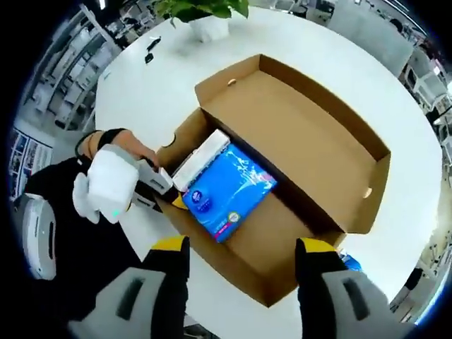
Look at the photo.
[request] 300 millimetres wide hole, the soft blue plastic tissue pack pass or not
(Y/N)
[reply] Y
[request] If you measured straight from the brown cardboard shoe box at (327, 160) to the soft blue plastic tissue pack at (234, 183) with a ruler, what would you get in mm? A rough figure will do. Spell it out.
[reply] One hundred forty millimetres
